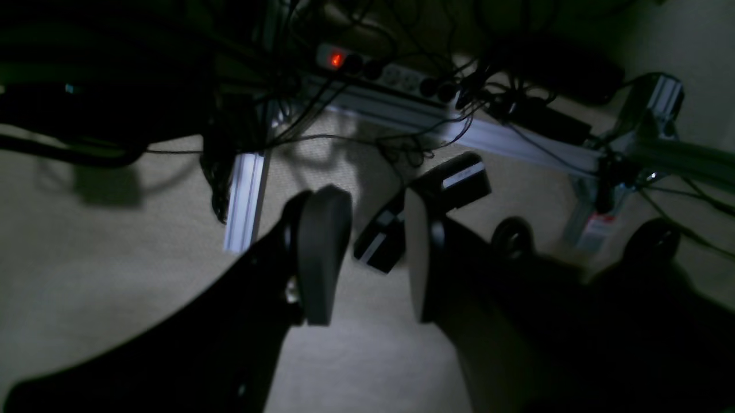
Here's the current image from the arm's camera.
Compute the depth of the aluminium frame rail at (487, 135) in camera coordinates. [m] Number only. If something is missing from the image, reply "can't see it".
0.807
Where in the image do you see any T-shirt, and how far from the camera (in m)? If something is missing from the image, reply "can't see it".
can't see it
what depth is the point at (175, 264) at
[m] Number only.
0.911
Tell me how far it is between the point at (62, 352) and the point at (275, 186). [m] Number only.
0.889
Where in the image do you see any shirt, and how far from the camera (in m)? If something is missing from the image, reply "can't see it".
can't see it
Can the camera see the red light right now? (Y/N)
Y
